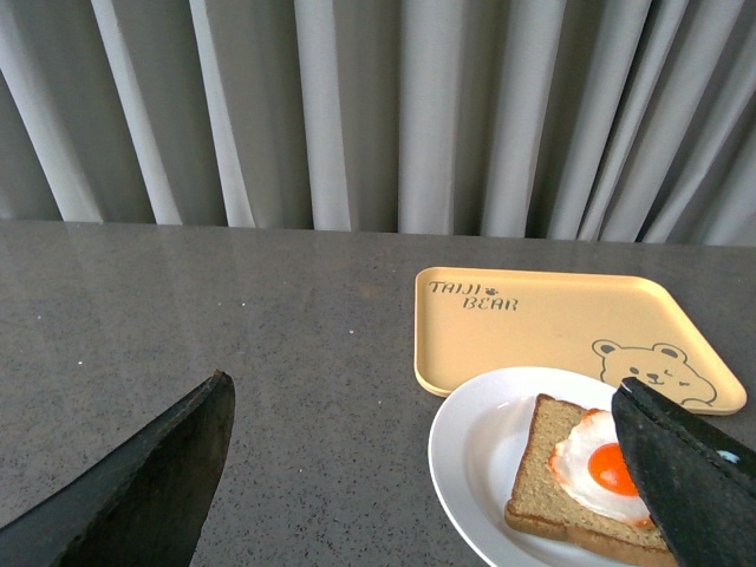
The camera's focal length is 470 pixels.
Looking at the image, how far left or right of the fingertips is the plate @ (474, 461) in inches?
2.6 inches right
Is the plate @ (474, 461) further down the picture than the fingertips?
yes
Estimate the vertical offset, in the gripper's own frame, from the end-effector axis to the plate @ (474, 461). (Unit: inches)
8.9 inches down
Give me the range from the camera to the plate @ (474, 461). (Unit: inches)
14.2 inches
